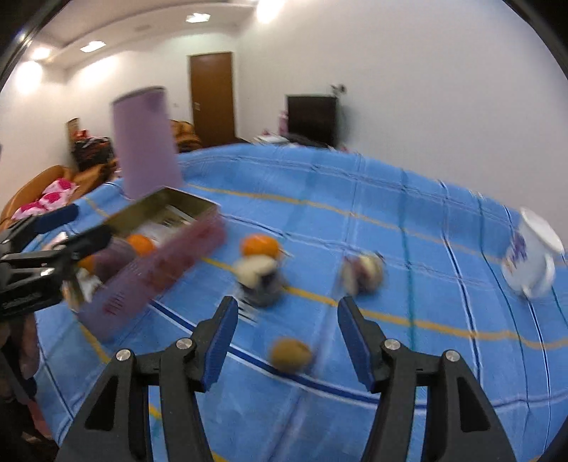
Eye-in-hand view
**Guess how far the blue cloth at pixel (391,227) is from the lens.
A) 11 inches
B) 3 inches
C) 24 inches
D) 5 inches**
A

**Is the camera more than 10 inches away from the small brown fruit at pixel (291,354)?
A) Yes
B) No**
B

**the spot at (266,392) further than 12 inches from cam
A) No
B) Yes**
A

